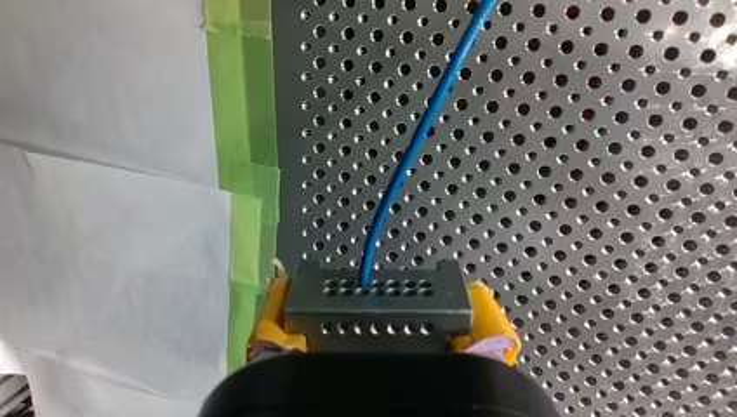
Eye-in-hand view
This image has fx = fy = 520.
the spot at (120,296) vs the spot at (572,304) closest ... the spot at (572,304)
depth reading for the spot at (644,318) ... 14.9 inches
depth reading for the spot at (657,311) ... 14.7 inches
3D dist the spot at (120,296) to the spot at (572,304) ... 15.8 inches
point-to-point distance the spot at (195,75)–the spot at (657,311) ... 14.8 inches
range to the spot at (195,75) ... 15.3 inches
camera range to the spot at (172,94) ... 15.7 inches
